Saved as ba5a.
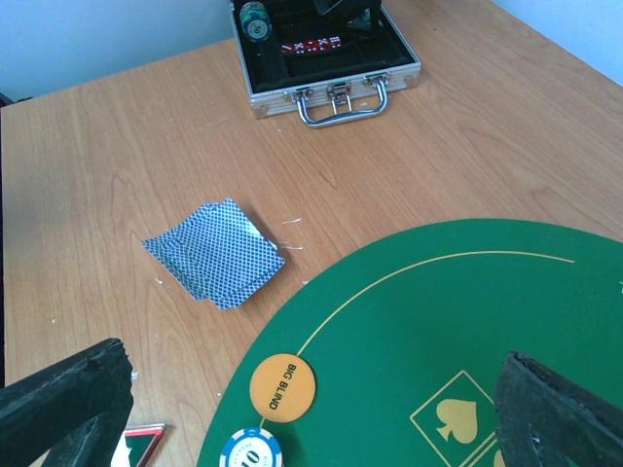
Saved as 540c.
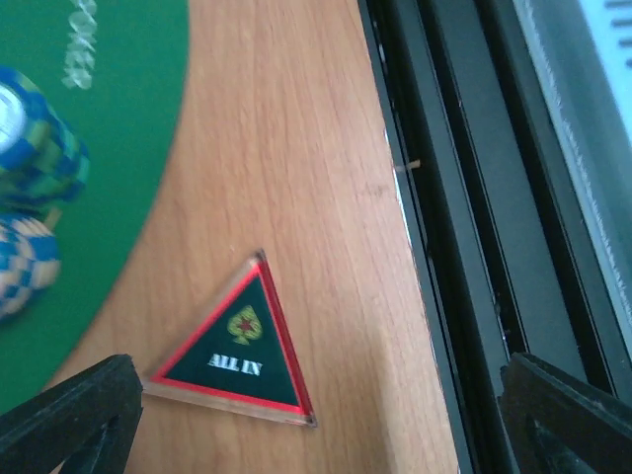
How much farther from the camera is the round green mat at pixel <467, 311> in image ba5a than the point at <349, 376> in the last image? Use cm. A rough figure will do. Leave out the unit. 16
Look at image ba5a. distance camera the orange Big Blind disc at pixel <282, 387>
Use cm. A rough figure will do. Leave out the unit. 28
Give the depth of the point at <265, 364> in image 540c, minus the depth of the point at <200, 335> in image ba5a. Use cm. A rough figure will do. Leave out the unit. -17
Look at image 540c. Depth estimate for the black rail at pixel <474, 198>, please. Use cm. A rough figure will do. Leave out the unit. 17
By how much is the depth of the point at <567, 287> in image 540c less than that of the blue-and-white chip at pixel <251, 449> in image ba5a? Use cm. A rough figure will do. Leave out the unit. 9
